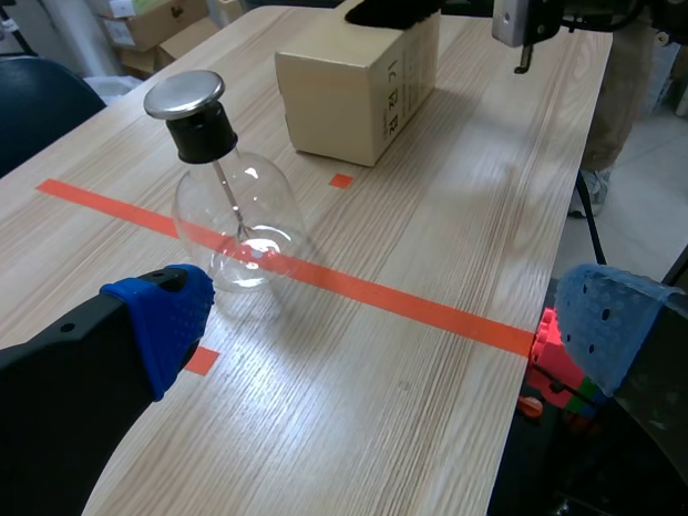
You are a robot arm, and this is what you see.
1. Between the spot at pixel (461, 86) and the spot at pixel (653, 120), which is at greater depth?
The spot at pixel (653, 120) is deeper.
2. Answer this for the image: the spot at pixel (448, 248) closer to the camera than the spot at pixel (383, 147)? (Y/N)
Y
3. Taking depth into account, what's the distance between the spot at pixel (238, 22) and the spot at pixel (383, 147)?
Just about 47.4 centimeters.
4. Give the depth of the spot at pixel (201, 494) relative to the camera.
About 25.3 centimeters.
